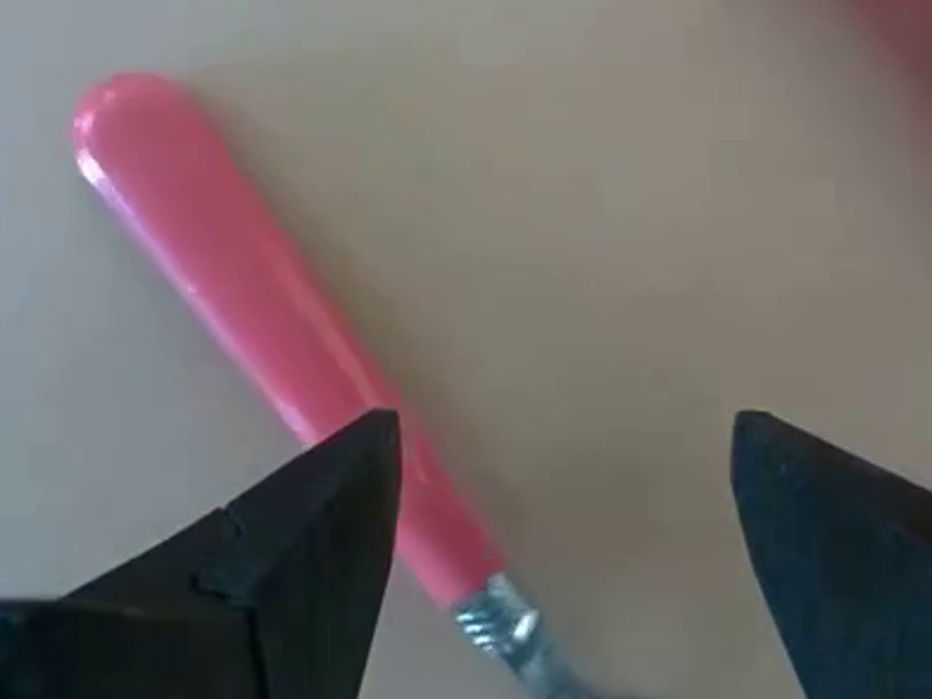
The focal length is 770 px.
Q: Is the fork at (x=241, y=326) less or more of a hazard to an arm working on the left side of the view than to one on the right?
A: More
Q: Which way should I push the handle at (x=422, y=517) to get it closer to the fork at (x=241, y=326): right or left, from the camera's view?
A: Left
